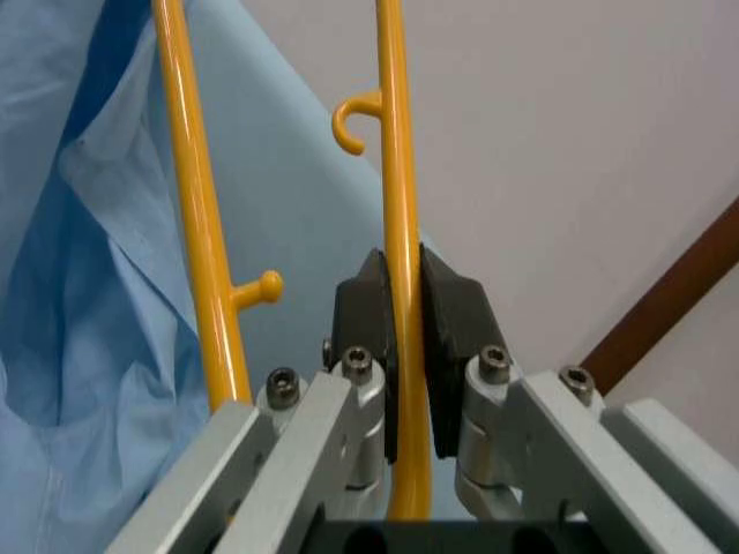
> Guess how far pixel x=636, y=165 is from the lens.
Options: 32.3 cm | 61.3 cm
61.3 cm
> Guess how far pixel x=473, y=115 is from the lens.
Options: 215.5 cm | 64.1 cm | 117.5 cm
64.1 cm
> Guess how far pixel x=449, y=55 is from the lens.
Options: 7.4 cm | 31.0 cm | 15.2 cm | 63.2 cm
63.2 cm
> Guess how far pixel x=648, y=84 is from the lens.
Options: 36.3 cm | 59.4 cm | 22.2 cm
59.4 cm
> Guess how far pixel x=543, y=211 is from the lens.
Options: 64.6 cm | 142.8 cm | 96.1 cm
64.6 cm
> Guess how far pixel x=282, y=192 is from the lens.
Options: 62.5 cm | 38.7 cm
62.5 cm
> What is the true 3D distance from pixel x=625, y=87 to pixel x=636, y=165?
Options: 4.9 cm | 9.7 cm | 19.5 cm | 2.4 cm
9.7 cm
